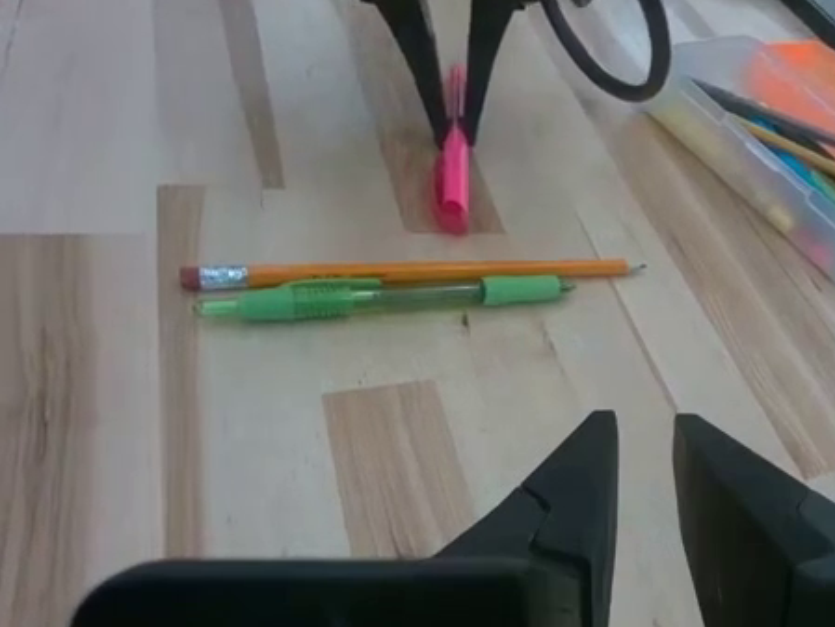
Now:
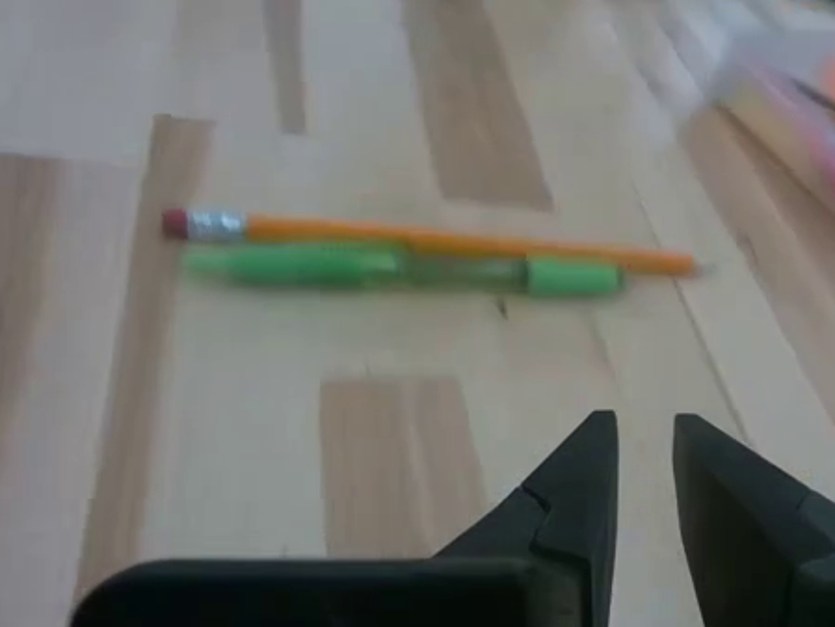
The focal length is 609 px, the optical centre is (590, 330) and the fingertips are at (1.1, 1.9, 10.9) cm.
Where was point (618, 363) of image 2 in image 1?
[566, 359]
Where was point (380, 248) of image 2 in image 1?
[359, 281]
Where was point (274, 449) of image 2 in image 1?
[294, 456]
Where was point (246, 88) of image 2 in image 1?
[227, 151]
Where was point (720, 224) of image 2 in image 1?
[649, 226]
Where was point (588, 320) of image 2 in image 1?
[538, 324]
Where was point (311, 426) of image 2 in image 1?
[321, 434]
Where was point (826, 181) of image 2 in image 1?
[742, 179]
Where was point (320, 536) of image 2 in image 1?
[342, 531]
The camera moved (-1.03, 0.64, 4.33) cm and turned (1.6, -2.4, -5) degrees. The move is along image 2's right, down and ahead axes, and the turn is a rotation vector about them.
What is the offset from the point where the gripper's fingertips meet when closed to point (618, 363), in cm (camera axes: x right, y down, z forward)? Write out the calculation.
Same point in image 1: (566, 359)
Lens distortion: small
Corrected for the turn = (566, 359) rotated by (-1.6, 2.4, 5) degrees = (588, 375)
Disparity in x = 588 - 618 = -30 px
Pixels from centre = 588 - 590 = -2 px
Depth = (focal length * move right - pixels from centre * move ahead) / disparity = (609 * (-1.03) - (-2) * 4.33) / (-30) = (-627.27 - (-8.66)) / (-30) = -618.61 / (-30) = 20.6 cm
Right of the camera = (x - centre x) * depth / focal length = (618 - 590) * 20.6 / 609 = 0.9 cm
Down from the camera = (y - centre y) * depth / focal length = (363 - 330) * 20.6 / 609 = 1.1 cm
Offset = (right, down, depth) - fingertips = (0.9, 1.1, 20.6) - (1.1, 1.9, 10.9) = (-0.2, -0.8, 9.7) cm
Between the fingers? no
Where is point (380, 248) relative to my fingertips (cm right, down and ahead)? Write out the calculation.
Same point in image 1: (359, 281)
Lens distortion: small
Corrected for the turn = (359, 281) rotated by (-1.6, 2.4, 5) degrees = (392, 280)
Disparity in y = 280 - 248 = 32 px
Pixels from centre = 280 - 330 = -50 px
Depth = (focal length * move down - pixels from centre * move ahead) / disparity = (609 * 0.64 - (-50) * 4.33) / 32 = (389.76 - (-216.5)) / 32 = 606.26 / 32 = 18.9 cm
Right of the camera = (x - centre x) * depth / focal length = (380 - 590) * 18.9 / 609 = -6.5 cm
Down from the camera = (y - centre y) * depth / focal length = (248 - 330) * 18.9 / 609 = -2.5 cm
Offset = (right, down, depth) - fingertips = (-6.5, -2.5, 18.9) - (1.1, 1.9, 10.9) = (-7.6, -4.4, 8.0) cm
Between the fingers? no
